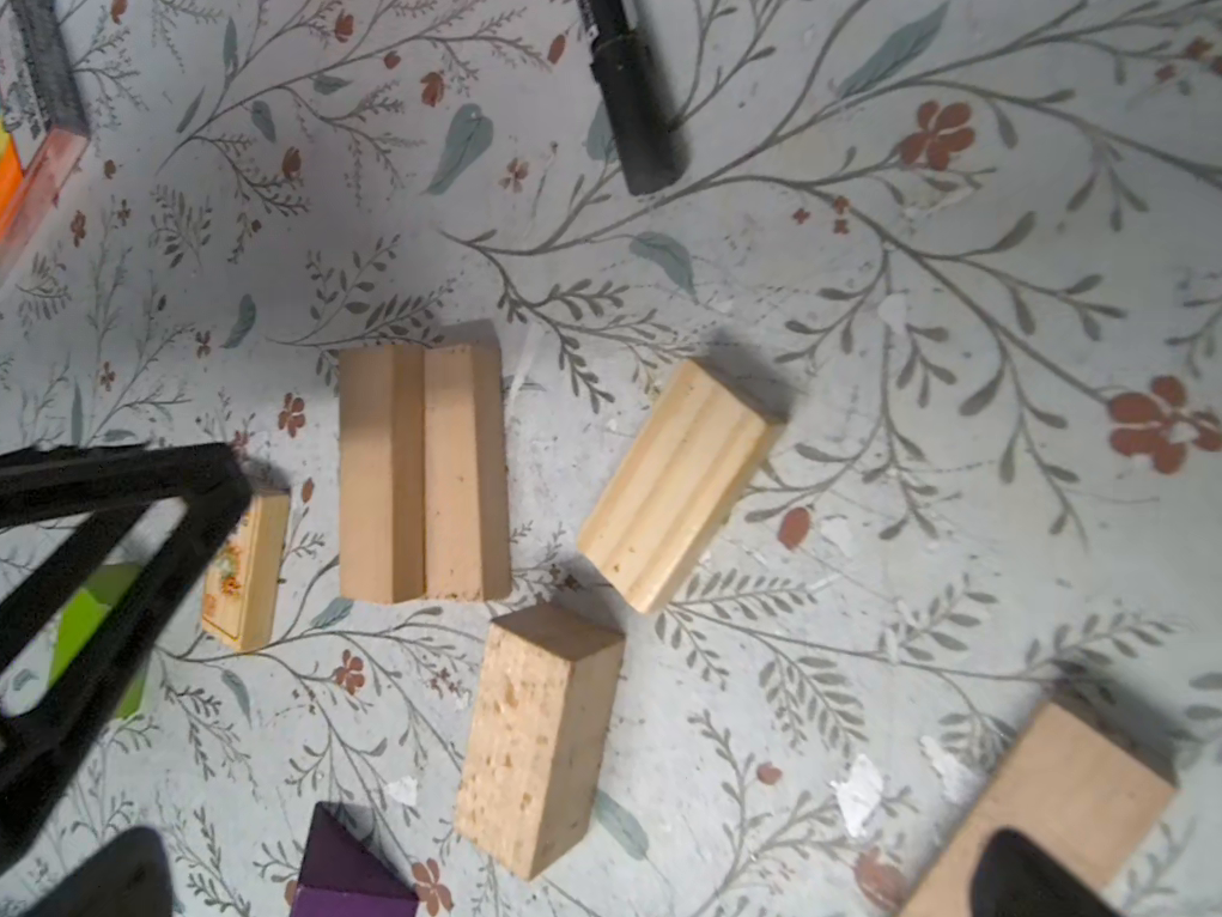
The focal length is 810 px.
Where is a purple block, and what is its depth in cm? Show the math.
Location: (352, 914)
Edge pixels: (295, 879), (418, 907)
Apparent size = √((418 − 295)² + (907 − 879)²) = 126 px
Real size ≈ 4.2 cm
Distance = focal length × real size ÷ apparent size = 810 × 4.2 ÷ 126 = 27.0 cm
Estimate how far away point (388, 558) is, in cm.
24.8
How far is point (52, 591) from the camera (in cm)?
20.5
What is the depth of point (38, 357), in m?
0.442
